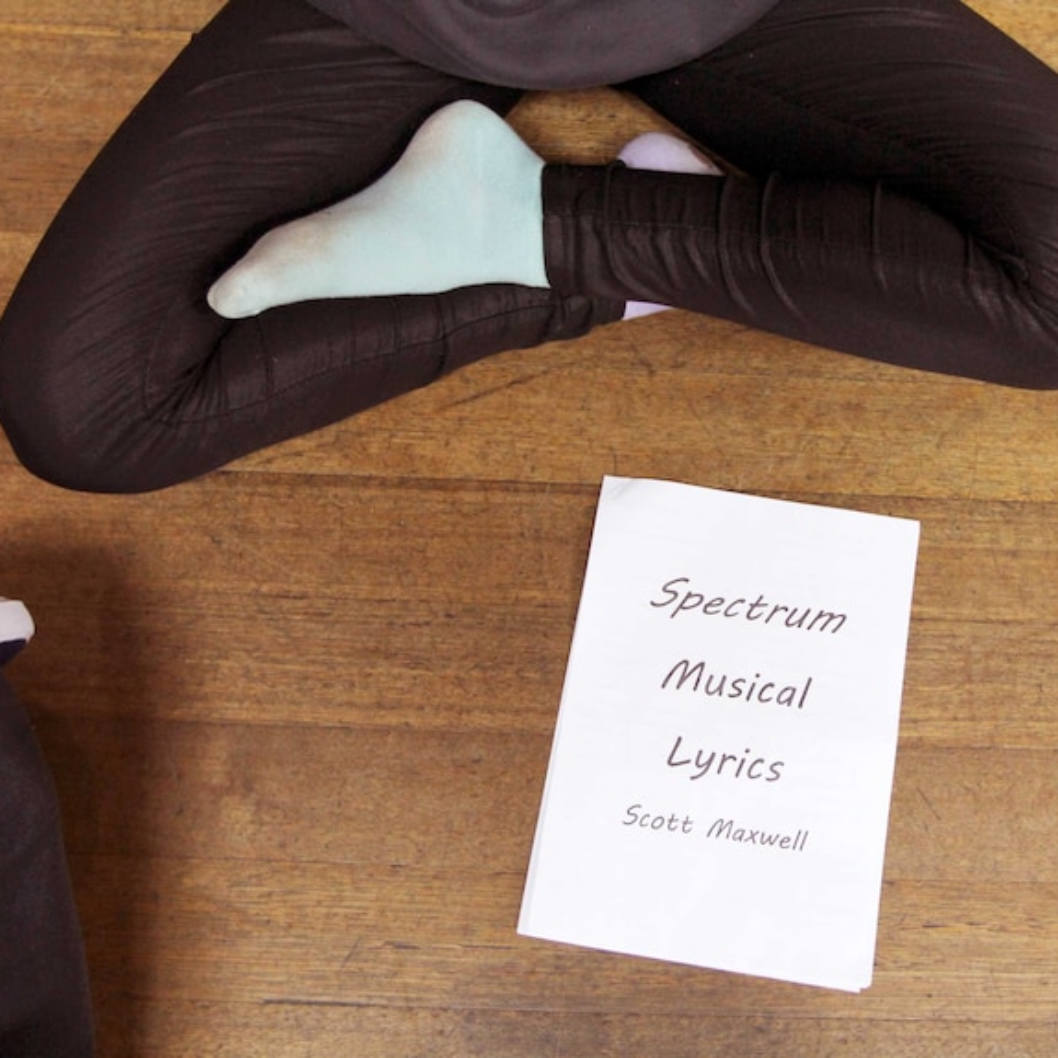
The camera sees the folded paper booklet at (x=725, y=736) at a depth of 921 mm.
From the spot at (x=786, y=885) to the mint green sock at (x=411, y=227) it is 458 mm.
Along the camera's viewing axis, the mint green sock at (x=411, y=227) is 858 mm out.
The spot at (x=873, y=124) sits 858 mm from the camera.
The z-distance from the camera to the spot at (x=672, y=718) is 922 mm.
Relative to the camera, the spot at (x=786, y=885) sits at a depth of 907 mm.
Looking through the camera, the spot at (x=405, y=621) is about 932 mm away.
